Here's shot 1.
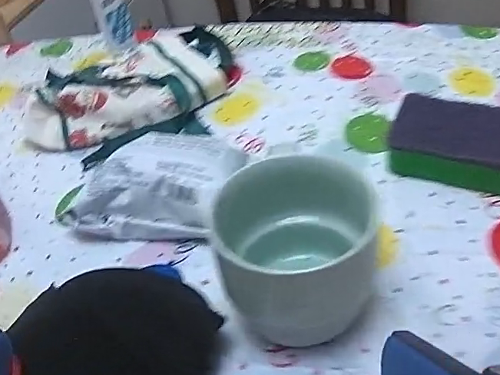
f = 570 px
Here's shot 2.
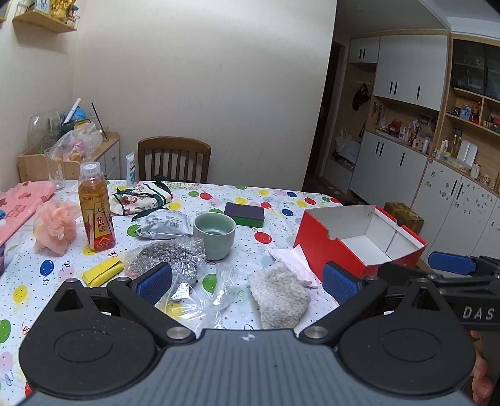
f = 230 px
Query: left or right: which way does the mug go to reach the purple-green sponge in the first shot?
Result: right
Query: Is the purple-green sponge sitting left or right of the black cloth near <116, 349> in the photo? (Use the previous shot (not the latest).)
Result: right
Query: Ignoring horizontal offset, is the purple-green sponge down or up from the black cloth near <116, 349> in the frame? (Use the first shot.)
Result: up
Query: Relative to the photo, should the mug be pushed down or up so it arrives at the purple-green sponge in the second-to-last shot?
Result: up
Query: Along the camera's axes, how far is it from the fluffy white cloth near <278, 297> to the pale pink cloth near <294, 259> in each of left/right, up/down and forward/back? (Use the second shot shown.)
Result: 5.2 centimetres to the right; 3.1 centimetres up; 14.0 centimetres forward
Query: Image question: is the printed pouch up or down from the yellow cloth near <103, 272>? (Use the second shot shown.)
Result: up
